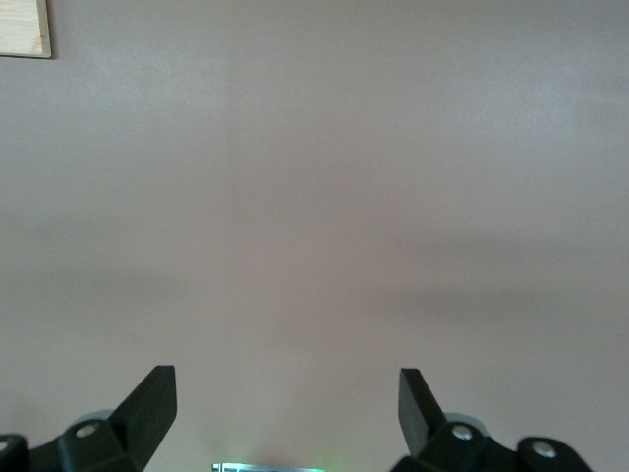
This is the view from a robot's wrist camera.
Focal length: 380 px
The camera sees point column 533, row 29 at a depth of 19.0 in.
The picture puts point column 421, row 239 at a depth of 21.7 in.
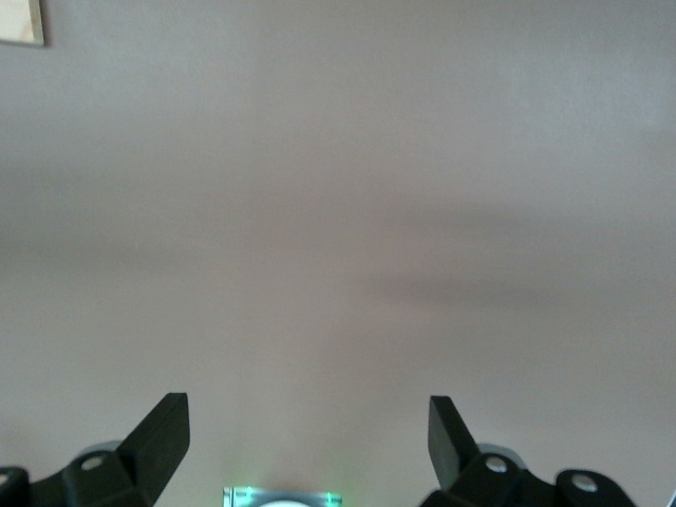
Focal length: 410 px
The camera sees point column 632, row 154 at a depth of 20.0 in.
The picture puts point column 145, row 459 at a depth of 4.6 in.
